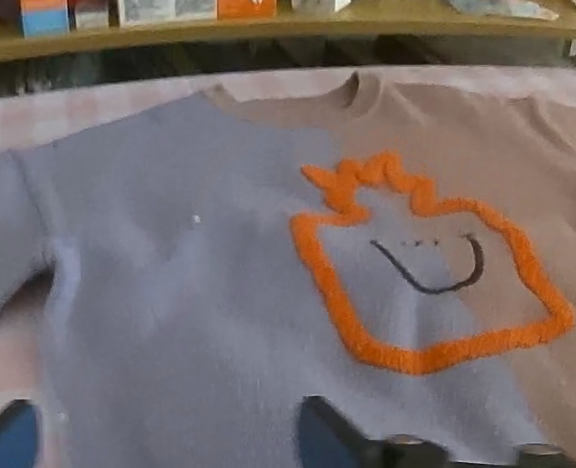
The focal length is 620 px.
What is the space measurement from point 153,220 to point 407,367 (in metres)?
0.153

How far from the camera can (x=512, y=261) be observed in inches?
13.45

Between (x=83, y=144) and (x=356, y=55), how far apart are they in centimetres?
47.2

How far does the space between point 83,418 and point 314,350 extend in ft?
0.346

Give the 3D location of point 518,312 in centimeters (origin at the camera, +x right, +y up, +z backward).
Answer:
(12.2, -3.9, -30.9)

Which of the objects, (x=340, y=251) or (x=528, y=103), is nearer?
(x=340, y=251)

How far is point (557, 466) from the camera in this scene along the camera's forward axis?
9.0cm

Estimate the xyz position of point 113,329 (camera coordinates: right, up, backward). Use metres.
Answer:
(-0.078, -0.043, -0.271)

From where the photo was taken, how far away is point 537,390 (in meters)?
0.269

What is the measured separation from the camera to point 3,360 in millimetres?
266

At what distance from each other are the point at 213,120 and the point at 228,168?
0.234 ft

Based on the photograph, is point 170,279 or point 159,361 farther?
point 170,279

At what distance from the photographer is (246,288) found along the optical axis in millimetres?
301

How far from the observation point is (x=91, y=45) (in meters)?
0.512

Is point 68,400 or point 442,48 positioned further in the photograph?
point 442,48

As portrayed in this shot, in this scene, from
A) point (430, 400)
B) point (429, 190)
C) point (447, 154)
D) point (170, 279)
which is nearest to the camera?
point (430, 400)

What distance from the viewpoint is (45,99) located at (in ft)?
1.595

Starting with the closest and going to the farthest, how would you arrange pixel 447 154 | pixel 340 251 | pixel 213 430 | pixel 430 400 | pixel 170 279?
1. pixel 213 430
2. pixel 430 400
3. pixel 170 279
4. pixel 340 251
5. pixel 447 154

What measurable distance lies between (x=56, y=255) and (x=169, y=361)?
0.275 feet

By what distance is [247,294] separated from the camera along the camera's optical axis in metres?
0.297

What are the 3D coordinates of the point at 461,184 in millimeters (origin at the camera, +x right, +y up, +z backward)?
(117, 33, -405)

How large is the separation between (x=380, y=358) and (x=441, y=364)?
0.029 meters

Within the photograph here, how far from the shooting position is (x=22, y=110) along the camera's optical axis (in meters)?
0.469
